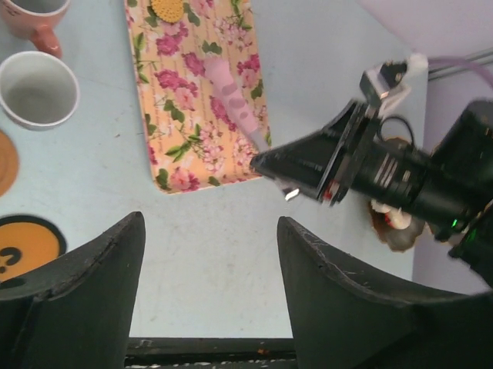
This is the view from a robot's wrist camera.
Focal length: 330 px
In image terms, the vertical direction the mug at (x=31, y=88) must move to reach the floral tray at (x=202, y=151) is down.
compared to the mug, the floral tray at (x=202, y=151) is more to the right in this shot.
